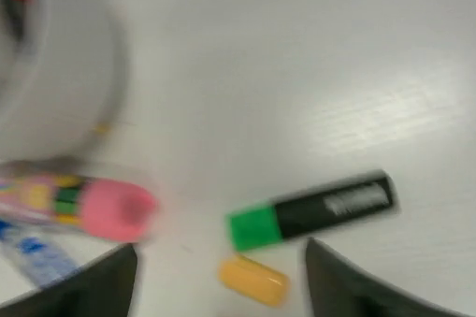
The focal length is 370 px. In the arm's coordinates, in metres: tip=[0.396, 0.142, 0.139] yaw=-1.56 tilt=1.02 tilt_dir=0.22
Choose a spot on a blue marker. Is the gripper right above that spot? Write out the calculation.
Blue marker: pixel (27, 246)
Spot straight below the gripper: (273, 246)
Offset right in the picture ≈ -0.197 m
Offset up in the picture ≈ 0.001 m
Picture right, in the arm's axes = (cos(yaw), sin(yaw)) = (cos(-1.56), sin(-1.56)) = (0.011, -1.000)
Picture up, in the arm's axes = (-sin(yaw), cos(yaw)) = (1.000, 0.011)
Move = offset right × picture right + offset up × picture up = -0.197 × (0.011, -1.000) + 0.001 × (1.000, 0.011) = (-0.001, 0.197) m
New position = tip + move = (0.396, 0.142) + (-0.001, 0.197) = (0.395, 0.339) m
Length of the move = √((-0.001)² + 0.197²) = 0.197 m
Lined up (within 0.02 m)? 0.197 ≥ 0.02, so no
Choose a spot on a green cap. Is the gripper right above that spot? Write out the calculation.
Green cap: pixel (253, 227)
Spot straight below the gripper: (273, 246)
Offset right in the picture ≈ -0.011 m
Offset up in the picture ≈ 0.012 m
Picture right, in the arm's axes = (cos(yaw), sin(yaw)) = (cos(-1.56), sin(-1.56)) = (0.011, -1.000)
Picture up, in the arm's axes = (-sin(yaw), cos(yaw)) = (1.000, 0.011)
Move = offset right × picture right + offset up × picture up = -0.011 × (0.011, -1.000) + 0.012 × (1.000, 0.011) = (0.012, 0.011) m
New position = tip + move = (0.396, 0.142) + (0.012, 0.011) = (0.408, 0.153) m
Length of the move = √(0.012² + 0.011²) = 0.016 m
Lined up (within 0.02 m)? 0.016 < 0.02, so yes
